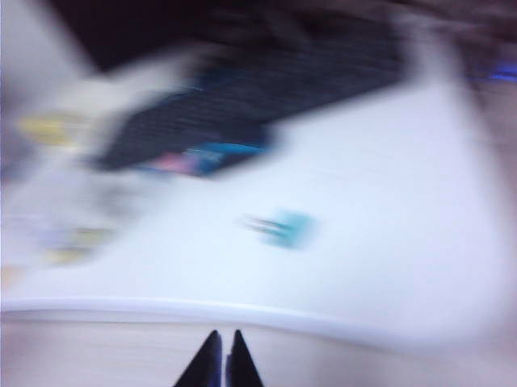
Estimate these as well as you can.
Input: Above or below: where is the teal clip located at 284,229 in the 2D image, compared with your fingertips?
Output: above
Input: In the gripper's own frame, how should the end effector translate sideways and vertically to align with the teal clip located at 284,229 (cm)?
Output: 2.1 centimeters right, then 7.9 centimeters down
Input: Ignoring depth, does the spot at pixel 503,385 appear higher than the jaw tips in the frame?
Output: no
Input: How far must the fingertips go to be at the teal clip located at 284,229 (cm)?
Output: 17.0 centimeters
